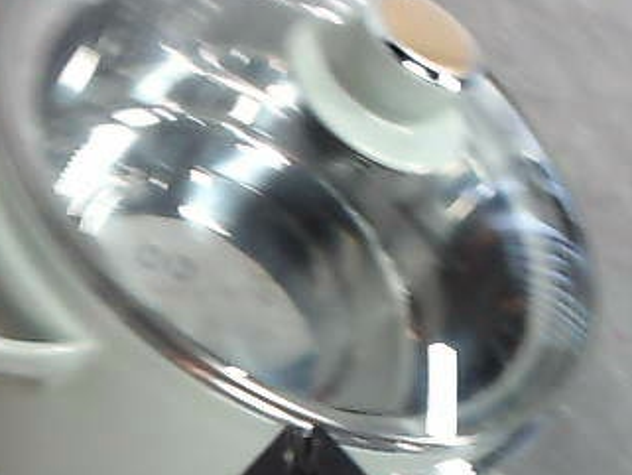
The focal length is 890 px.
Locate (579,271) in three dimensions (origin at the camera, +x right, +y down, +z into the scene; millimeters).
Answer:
(105, 13, 356)

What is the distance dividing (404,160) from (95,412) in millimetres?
124

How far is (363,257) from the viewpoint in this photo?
17.25 inches

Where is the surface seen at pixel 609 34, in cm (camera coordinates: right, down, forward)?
(29.9, -20.7, 93.2)

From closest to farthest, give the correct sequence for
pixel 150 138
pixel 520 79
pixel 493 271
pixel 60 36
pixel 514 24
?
pixel 60 36
pixel 493 271
pixel 150 138
pixel 520 79
pixel 514 24

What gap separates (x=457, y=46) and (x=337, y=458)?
0.207 meters

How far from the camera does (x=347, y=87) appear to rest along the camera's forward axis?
0.956 feet

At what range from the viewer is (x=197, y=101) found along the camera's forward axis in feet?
1.360

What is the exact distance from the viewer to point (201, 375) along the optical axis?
0.241m

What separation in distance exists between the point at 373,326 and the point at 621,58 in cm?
59.8

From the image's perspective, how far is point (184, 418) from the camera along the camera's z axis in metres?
0.249

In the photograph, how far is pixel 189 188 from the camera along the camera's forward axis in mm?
439

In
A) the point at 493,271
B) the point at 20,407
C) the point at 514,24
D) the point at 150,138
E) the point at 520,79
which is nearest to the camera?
the point at 20,407

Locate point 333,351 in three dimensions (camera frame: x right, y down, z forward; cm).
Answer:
(0.8, 5.5, 42.5)

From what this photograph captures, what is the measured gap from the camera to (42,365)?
0.239m

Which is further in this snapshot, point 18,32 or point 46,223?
point 18,32

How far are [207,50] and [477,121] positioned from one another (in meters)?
0.124

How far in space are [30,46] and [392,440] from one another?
0.175m

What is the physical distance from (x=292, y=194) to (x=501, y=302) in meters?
0.124

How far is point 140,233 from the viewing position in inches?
16.62

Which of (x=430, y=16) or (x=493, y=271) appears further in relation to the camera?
(x=493, y=271)

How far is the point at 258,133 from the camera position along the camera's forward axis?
432 millimetres

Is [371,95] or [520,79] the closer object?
[371,95]
